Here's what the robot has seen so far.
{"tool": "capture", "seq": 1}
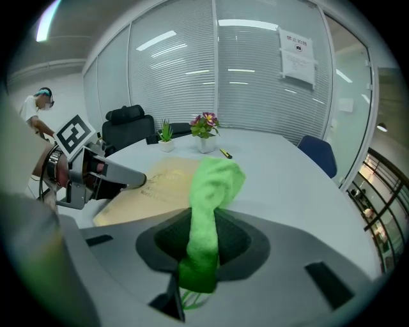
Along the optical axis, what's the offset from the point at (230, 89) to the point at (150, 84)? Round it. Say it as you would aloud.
Four inches.

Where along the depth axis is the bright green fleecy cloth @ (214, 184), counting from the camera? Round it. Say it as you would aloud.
Four inches.

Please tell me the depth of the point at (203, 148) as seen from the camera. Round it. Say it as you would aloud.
Fourteen inches.

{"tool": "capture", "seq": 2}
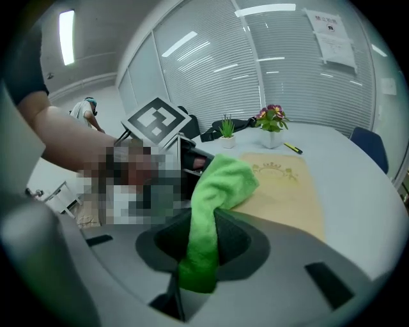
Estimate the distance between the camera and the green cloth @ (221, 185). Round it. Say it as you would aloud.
Four inches.

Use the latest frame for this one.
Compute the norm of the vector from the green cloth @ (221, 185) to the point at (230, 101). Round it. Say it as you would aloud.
Thirty-five inches.

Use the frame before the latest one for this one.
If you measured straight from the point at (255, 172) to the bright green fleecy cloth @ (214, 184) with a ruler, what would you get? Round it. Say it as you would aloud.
Eight inches.

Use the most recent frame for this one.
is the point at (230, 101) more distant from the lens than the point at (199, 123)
No.

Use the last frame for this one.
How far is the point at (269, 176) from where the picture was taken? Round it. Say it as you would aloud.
Six inches.

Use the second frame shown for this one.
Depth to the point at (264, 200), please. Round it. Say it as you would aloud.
Four inches.

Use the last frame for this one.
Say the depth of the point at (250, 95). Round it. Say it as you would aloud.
Twenty-six inches.

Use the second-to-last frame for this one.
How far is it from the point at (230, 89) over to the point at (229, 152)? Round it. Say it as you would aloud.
Twenty-five inches.

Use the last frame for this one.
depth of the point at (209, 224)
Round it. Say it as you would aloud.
Four inches.

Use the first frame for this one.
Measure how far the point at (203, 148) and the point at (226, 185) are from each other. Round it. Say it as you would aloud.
Ten inches.

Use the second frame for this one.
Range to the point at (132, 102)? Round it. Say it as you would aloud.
Sixty-seven inches.

